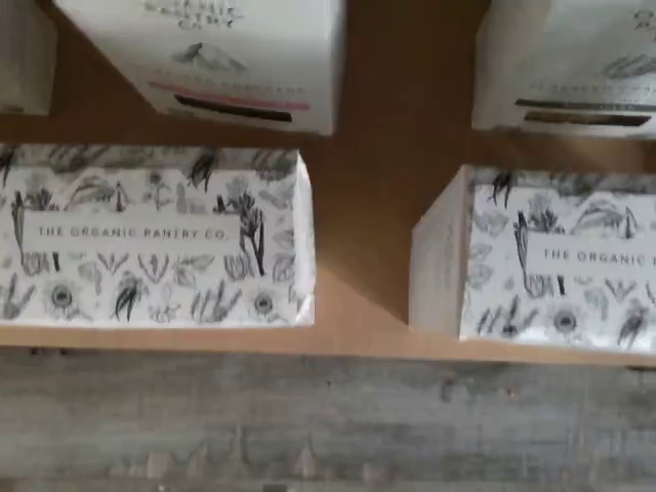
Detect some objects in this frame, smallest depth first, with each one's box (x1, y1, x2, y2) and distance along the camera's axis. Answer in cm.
- white patterned box: [410, 166, 656, 353]; 21.6 cm
- white patterned box: [0, 145, 316, 329]; 21.9 cm
- white cardboard box: [56, 0, 344, 134]; 29.9 cm
- white cardboard box: [473, 0, 656, 138]; 30.7 cm
- white cardboard box: [0, 0, 56, 115]; 38.1 cm

